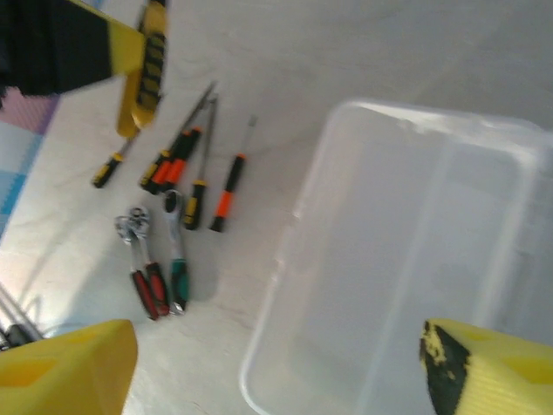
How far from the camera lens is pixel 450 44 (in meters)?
0.325

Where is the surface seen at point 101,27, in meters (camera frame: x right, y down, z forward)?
(-0.110, -0.113, 0.212)

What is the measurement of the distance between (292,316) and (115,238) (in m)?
0.289

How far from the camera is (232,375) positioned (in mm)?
365

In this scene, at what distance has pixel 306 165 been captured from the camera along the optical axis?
370 mm

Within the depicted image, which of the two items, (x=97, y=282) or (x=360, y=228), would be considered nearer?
(x=360, y=228)

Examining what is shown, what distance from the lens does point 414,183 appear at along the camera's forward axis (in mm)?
316

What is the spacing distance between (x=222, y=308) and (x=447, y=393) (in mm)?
331

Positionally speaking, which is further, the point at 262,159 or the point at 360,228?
the point at 262,159

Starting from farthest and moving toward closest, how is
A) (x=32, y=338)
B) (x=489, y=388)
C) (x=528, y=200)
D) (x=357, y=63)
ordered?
1. (x=32, y=338)
2. (x=357, y=63)
3. (x=528, y=200)
4. (x=489, y=388)

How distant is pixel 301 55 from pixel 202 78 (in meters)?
0.144

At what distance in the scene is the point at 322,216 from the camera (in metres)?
0.351

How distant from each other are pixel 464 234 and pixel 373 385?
15.4 centimetres

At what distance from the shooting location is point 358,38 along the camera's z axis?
369 mm

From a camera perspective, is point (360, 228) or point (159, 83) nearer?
point (159, 83)

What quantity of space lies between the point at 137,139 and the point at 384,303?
402mm

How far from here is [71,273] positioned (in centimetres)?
51.3

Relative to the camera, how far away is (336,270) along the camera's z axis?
33.2 cm

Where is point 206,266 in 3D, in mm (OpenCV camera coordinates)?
(-83, 70, 404)

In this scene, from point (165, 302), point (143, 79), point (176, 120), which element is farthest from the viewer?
point (176, 120)

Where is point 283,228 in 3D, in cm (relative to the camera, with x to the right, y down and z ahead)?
(0.7, 2.3, 36.9)

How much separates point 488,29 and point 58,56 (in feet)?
1.154

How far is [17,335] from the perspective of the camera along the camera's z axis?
527 mm
